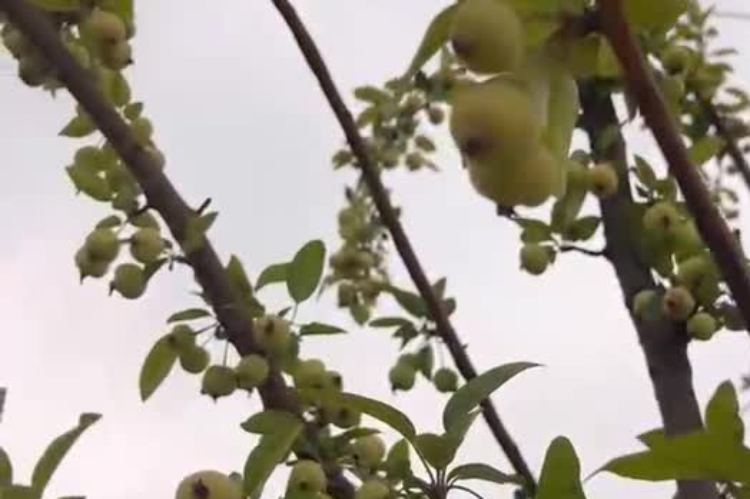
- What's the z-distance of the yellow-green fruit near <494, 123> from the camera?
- About 60.6cm.
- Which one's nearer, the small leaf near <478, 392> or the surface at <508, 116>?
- The surface at <508, 116>.
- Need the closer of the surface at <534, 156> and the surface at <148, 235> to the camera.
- The surface at <534, 156>.
